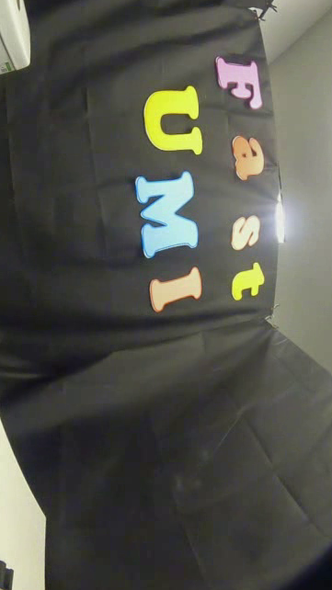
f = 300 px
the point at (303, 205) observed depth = 2.64m
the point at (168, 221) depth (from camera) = 1.42m
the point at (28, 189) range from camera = 1.06m
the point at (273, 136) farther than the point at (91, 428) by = 0.60m
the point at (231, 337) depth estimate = 1.68m
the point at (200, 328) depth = 1.65m
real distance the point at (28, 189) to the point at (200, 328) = 1.22m
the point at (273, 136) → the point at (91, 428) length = 1.90m
